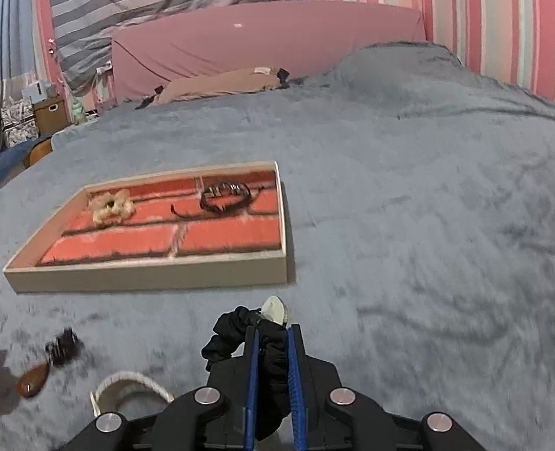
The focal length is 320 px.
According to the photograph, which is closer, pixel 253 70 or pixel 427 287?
pixel 427 287

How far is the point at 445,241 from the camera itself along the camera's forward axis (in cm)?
30.5

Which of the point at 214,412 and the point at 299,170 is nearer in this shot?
the point at 214,412

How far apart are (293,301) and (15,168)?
206.9 cm

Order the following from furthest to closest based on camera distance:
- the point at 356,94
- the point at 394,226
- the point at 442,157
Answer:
the point at 356,94
the point at 442,157
the point at 394,226

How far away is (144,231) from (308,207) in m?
0.211

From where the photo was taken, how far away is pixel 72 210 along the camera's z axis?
0.428m

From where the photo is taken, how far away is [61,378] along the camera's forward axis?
187mm

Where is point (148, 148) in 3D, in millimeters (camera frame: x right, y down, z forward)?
(-326, -203, 747)

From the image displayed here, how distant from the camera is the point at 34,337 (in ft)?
0.728

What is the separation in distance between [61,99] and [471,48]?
103.76 inches

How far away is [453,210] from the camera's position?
34.9cm

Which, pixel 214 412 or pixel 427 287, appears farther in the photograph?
pixel 427 287

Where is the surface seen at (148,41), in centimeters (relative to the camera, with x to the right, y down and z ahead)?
(-79.2, -118.5, 164.4)

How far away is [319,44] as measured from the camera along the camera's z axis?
1652mm

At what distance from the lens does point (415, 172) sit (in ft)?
1.517

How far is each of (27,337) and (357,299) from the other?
0.314 metres

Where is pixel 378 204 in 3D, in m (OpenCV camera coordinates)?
(0.130, -0.029, 0.395)

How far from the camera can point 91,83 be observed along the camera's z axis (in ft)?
5.875

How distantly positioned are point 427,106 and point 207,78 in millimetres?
1361

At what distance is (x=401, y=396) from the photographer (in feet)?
0.574

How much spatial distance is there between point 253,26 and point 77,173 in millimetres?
1482

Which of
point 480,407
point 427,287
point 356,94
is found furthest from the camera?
point 356,94
